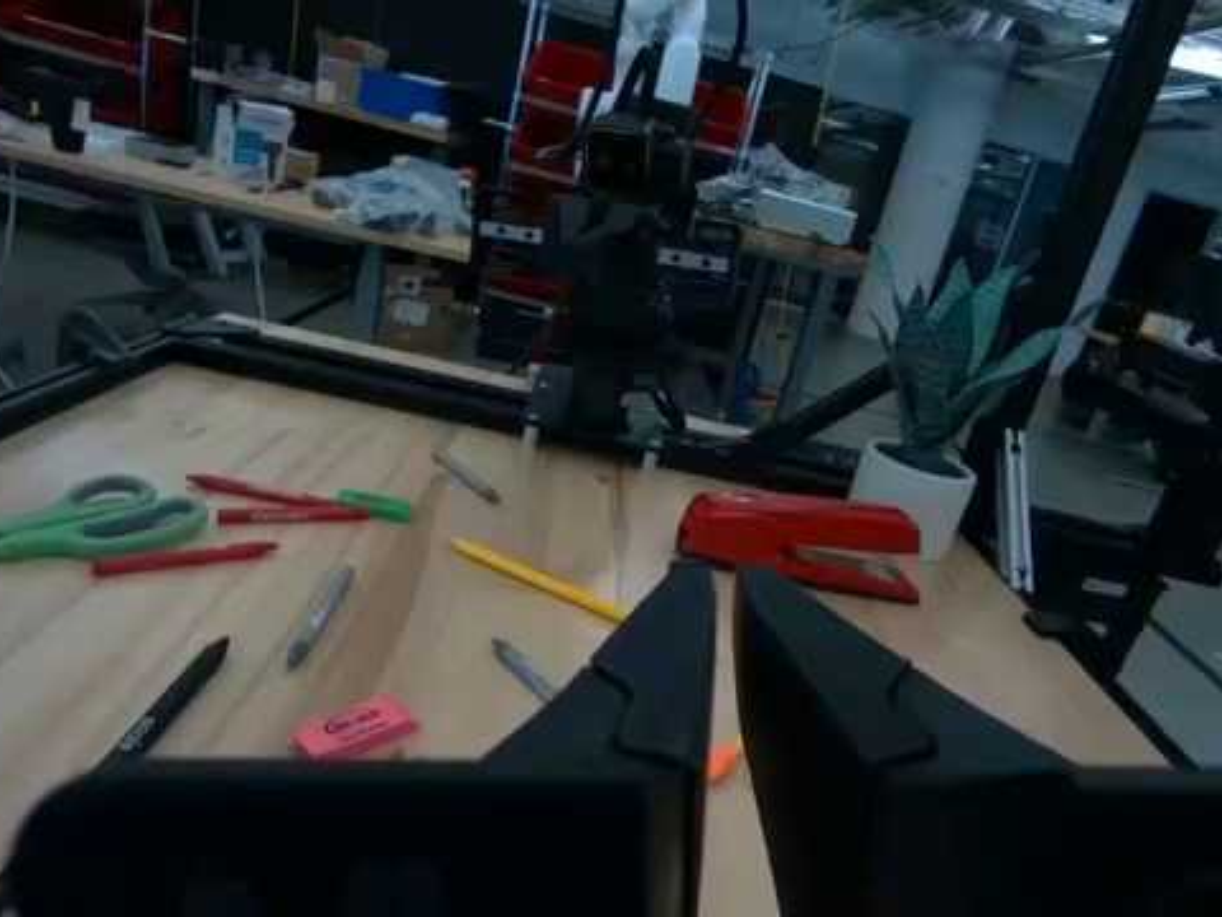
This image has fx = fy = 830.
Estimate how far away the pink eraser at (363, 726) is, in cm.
33.3
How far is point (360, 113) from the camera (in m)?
3.886
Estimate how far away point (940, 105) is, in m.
4.969
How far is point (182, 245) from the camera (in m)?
3.094
